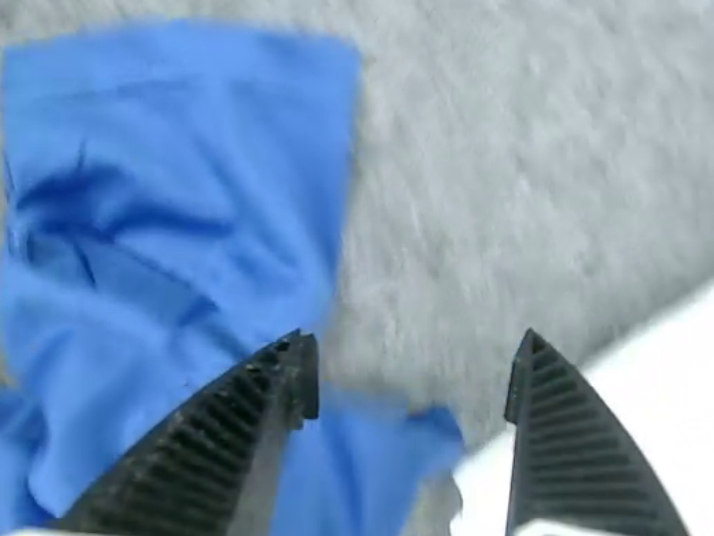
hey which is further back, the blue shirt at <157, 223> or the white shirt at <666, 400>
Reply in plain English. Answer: The white shirt sits farther back.
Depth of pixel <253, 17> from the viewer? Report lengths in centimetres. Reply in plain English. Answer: About 19 centimetres.
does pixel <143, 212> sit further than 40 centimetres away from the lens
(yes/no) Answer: No
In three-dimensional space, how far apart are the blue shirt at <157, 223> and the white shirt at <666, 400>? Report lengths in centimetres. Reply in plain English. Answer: The distance is about 20 centimetres.
